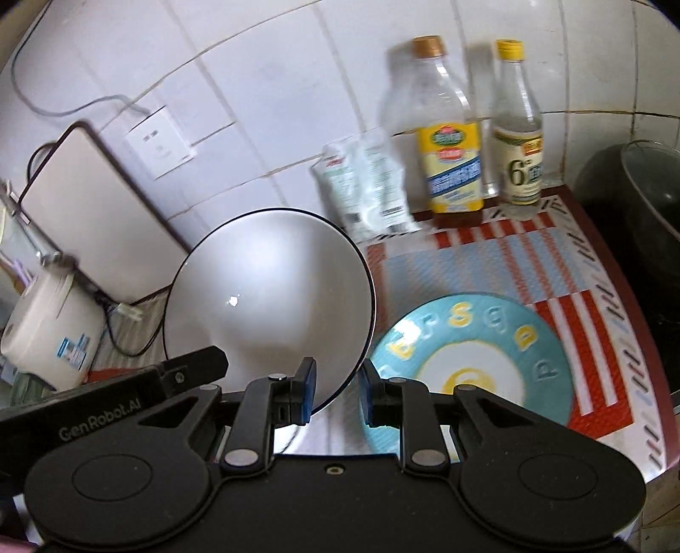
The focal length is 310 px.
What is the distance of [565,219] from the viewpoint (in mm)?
351

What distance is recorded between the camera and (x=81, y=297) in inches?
21.25

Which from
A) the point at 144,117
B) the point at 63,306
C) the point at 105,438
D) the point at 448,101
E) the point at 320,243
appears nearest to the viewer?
the point at 105,438

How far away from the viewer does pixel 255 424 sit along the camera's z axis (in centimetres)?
6.8

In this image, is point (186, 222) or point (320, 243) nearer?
point (320, 243)

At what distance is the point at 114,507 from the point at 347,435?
290 mm

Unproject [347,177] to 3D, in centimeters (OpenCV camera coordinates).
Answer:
(2.0, -15.9, 40.0)

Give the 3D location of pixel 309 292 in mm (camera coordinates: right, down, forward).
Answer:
(-13, -2, 168)

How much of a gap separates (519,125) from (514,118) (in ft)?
0.034

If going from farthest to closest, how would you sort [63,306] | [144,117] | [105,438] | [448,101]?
[63,306]
[144,117]
[448,101]
[105,438]

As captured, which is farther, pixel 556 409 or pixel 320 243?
pixel 556 409

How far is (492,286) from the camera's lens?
1.120 feet

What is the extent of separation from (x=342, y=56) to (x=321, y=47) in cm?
2.7

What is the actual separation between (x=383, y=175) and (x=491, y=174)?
0.155 m

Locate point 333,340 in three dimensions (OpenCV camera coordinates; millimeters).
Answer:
(0, 22, 156)

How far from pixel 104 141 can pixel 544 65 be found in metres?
0.630

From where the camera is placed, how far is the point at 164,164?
39.3cm

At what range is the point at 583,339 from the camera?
258mm

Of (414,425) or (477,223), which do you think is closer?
(414,425)

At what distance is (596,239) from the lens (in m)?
0.314

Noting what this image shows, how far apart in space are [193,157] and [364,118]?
0.809 ft

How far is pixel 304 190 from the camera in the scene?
447 millimetres

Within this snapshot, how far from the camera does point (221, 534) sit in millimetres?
37
